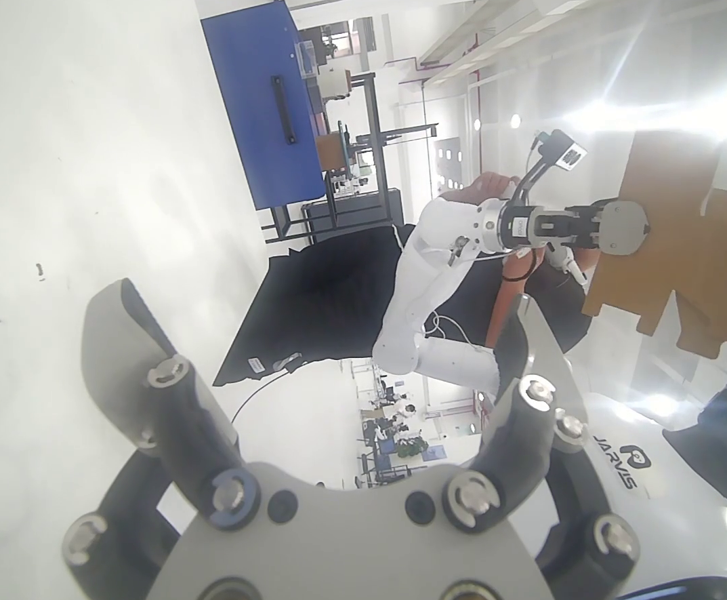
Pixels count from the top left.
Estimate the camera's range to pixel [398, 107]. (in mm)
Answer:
6616 mm
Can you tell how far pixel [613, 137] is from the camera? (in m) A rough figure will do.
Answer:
4.57 m
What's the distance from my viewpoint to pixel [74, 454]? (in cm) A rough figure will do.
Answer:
20 cm
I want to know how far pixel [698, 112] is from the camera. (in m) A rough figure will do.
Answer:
3.82 m
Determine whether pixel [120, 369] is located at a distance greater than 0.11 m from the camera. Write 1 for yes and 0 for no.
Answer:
0
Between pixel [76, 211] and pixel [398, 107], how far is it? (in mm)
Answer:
7597 mm
